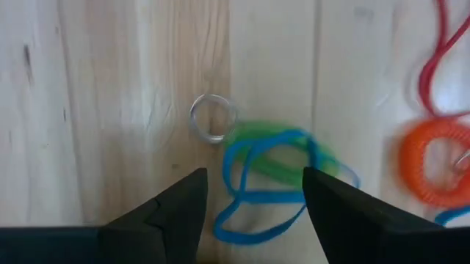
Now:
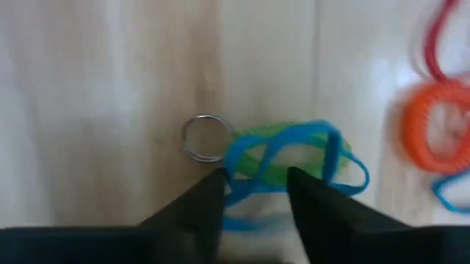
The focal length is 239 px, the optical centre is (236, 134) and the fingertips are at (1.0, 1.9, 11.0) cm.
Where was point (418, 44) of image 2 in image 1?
[413, 81]
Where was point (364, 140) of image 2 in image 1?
[363, 169]
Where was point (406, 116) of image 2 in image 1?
[403, 149]
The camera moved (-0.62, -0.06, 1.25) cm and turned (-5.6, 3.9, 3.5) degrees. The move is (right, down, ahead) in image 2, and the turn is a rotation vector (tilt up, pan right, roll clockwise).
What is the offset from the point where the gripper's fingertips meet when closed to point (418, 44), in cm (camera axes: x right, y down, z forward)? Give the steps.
Same point in image 1: (413, 81)
Lens distortion: small
Without the rotation = (413, 81) rotated by (5.6, -3.9, -3.5) degrees = (389, 49)
Parallax in x = 389 − 418 = -29 px
Pixels from centre = 389 − 236 = 153 px
Depth = (focal length × move right − pixels from centre × move ahead) / parallax = (239 × (-0.62) − 153 × 1.25) / (-29) = (-148.18 − 191.25) / (-29) = -339.43 / (-29) = 11.7 cm
Right of the camera = (x − centre x) × depth / focal length = (418 − 236) × 11.7 / 239 = 8.9 cm
Down from the camera = (y − centre y) × depth / focal length = (44 − 134) × 11.7 / 239 = -4.4 cm
Offset = (right, down, depth) − fingertips = (8.9, -4.4, 11.7) − (1.0, 1.9, 11.0) = (7.9, -6.3, 0.7) cm
Between the fingers? no
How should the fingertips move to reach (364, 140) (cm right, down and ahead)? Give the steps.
Same point in image 1: (363, 169)
Lens distortion: small
Without the rotation = (363, 169) rotated by (5.6, -3.9, -3.5) degrees = (343, 138)
Parallax in x = 343 − 364 = -21 px
Pixels from centre = 343 − 236 = 107 px
Depth = (focal length × move right − pixels from centre × move ahead) / parallax = (239 × (-0.62) − 107 × 1.25) / (-21) = (-148.18 − 133.75) / (-21) = -281.93 / (-21) = 13.4 cm
Right of the camera = (x − centre x) × depth / focal length = (364 − 236) × 13.4 / 239 = 7.2 cm
Down from the camera = (y − centre y) × depth / focal length = (140 − 134) × 13.4 / 239 = 0.3 cm
Offset = (right, down, depth) − fingertips = (7.2, 0.3, 13.4) − (1.0, 1.9, 11.0) = (6.2, -1.6, 2.4) cm
Between the fingers? no
